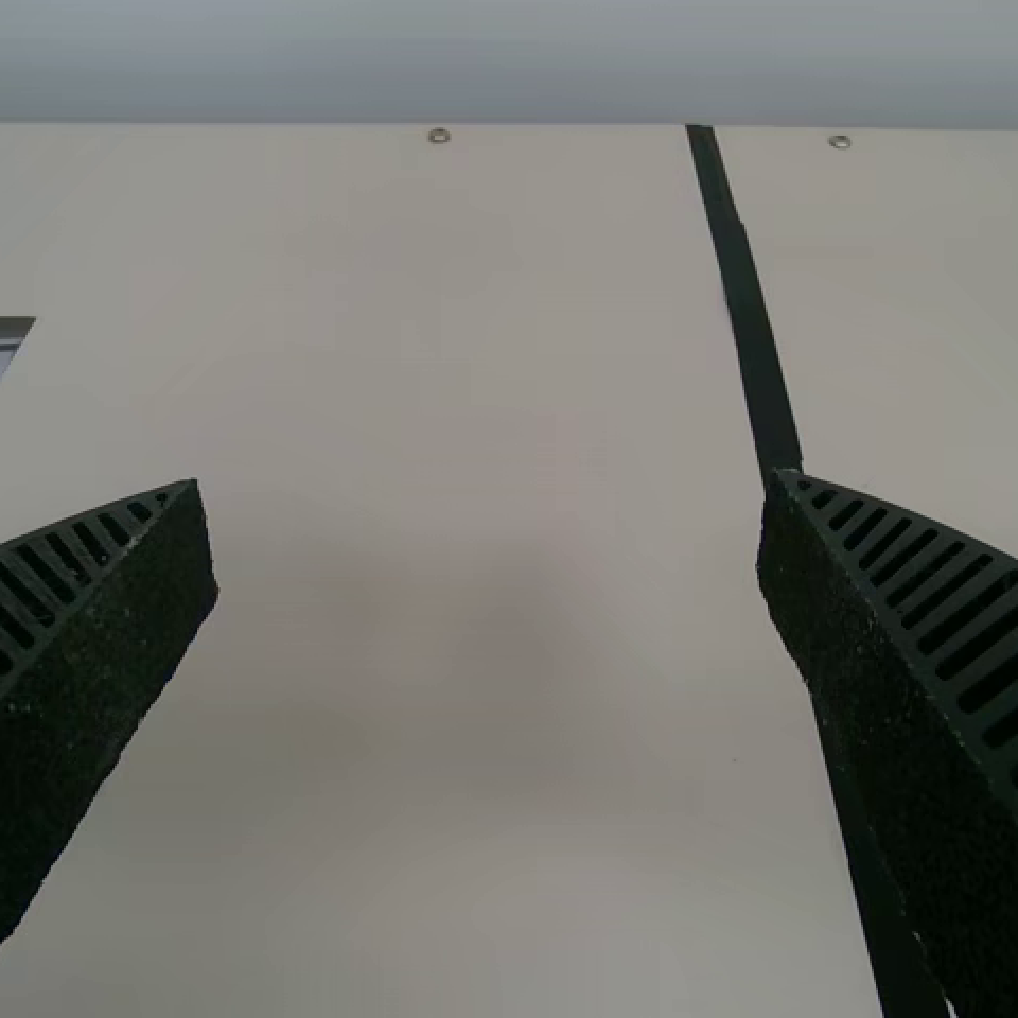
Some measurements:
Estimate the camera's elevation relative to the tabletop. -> 27.5 cm.
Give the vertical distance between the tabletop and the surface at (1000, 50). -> 2.8 cm.
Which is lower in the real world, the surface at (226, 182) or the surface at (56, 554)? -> The surface at (226, 182).
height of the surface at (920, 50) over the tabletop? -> 2.8 cm.
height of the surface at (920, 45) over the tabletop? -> 3.1 cm.
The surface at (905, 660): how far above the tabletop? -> 20.3 cm.
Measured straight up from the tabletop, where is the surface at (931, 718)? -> 20.3 cm.
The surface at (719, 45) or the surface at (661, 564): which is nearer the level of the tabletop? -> The surface at (661, 564).
